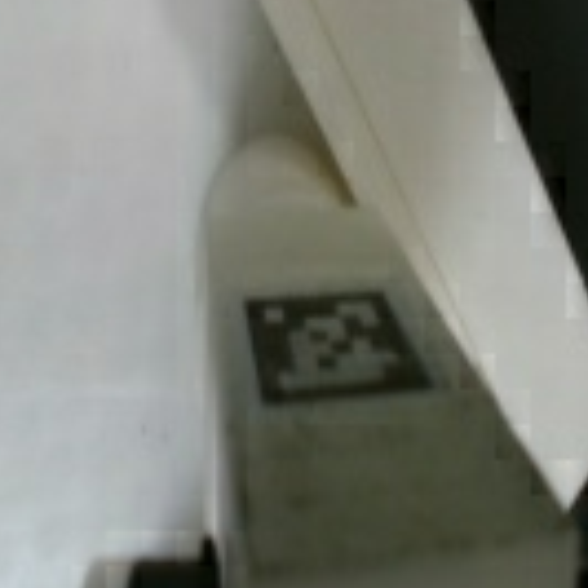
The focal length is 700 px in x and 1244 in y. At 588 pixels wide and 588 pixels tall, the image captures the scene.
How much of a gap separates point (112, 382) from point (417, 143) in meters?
0.069

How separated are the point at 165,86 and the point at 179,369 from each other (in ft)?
0.109

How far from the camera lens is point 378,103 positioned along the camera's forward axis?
115 mm

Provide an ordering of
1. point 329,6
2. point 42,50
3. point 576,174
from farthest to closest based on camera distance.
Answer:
point 576,174 → point 42,50 → point 329,6

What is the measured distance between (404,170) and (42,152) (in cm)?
6.9

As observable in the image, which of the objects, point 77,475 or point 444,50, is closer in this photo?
point 444,50

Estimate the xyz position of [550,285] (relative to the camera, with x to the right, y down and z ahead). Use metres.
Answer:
(0.046, -0.001, 0.125)

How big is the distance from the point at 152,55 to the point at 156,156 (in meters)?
0.011

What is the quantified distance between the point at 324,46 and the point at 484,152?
3.0 centimetres

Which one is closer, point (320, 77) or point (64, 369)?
point (320, 77)

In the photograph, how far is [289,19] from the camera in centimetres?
11.1

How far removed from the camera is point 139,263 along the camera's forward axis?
141mm

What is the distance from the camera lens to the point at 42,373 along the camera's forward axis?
14.3 centimetres

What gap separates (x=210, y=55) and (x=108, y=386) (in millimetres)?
44

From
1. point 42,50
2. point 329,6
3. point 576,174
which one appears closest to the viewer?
point 329,6

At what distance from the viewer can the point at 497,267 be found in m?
0.123

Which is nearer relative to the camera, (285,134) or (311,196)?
(311,196)

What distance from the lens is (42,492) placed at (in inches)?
5.82

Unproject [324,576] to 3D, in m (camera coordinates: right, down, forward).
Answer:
(0.003, 0.013, 0.058)

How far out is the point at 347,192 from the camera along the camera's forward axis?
120mm

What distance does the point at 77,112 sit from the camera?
134 mm

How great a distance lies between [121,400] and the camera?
0.146 meters

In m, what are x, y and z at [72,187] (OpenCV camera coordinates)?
(-0.043, -0.012, 0.137)
